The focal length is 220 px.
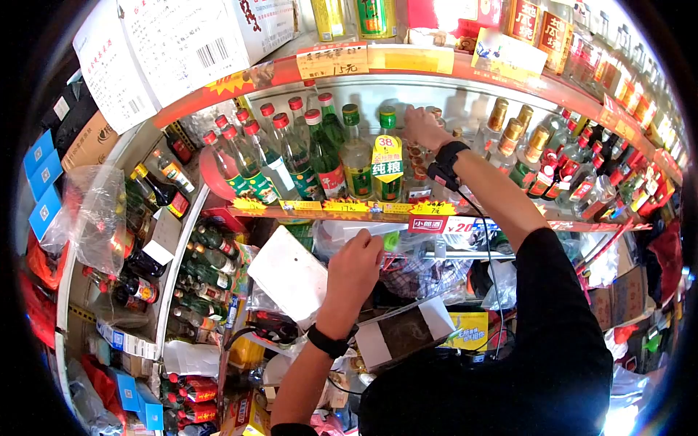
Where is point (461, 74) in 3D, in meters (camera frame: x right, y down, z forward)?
(0.131, -0.192, 0.215)

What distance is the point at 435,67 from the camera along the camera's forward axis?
215mm

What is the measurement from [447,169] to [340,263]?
10.03 inches

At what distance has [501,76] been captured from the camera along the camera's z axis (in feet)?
0.661

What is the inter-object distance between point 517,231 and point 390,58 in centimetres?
29.6

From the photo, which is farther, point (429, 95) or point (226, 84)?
point (429, 95)

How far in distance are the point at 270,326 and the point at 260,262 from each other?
278 millimetres

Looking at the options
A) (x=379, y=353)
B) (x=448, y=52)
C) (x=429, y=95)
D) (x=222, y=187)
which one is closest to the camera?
(x=448, y=52)

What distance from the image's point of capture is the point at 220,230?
1.036 metres

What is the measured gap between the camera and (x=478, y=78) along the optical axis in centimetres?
21.4

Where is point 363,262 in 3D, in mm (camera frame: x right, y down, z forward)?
(7, 56, 328)

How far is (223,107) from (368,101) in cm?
61.9

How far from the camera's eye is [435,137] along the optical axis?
1.204 ft

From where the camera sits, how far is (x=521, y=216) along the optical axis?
0.262 metres

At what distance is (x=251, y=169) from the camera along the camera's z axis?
488 mm

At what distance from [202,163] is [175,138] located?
360 mm

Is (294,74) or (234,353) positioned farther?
(234,353)

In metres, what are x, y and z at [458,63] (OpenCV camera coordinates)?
(0.123, -0.200, 0.204)

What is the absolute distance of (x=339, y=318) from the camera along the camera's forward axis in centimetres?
31.2

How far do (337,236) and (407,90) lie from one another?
1.652 feet

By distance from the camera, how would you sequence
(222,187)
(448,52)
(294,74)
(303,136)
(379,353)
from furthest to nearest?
(222,187) > (379,353) > (303,136) > (294,74) > (448,52)

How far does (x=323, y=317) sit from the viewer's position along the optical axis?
1.064ft

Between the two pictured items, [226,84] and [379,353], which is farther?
[379,353]
